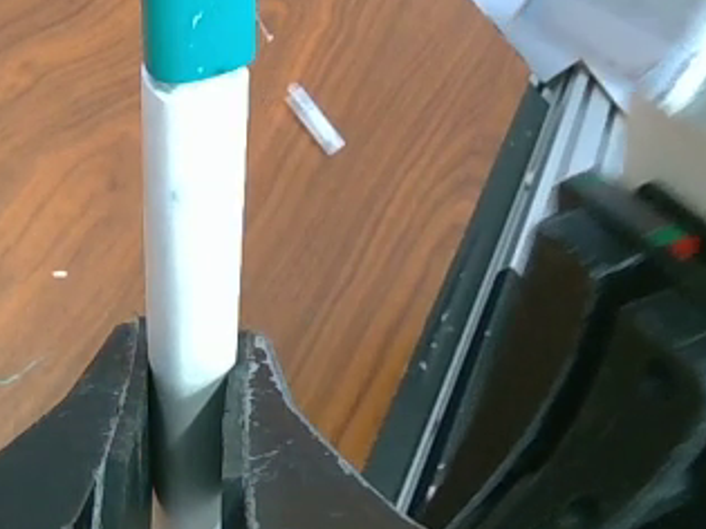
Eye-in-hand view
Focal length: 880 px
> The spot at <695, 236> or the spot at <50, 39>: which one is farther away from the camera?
The spot at <50, 39>.
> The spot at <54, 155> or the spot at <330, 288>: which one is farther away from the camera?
The spot at <330, 288>.
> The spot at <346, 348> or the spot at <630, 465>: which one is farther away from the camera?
The spot at <346, 348>.
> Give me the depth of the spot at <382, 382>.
44.1 cm.
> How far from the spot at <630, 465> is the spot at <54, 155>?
26.7 cm.
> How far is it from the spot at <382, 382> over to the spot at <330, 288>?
5.3 cm.
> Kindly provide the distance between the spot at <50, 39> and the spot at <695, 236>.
29.7 cm.
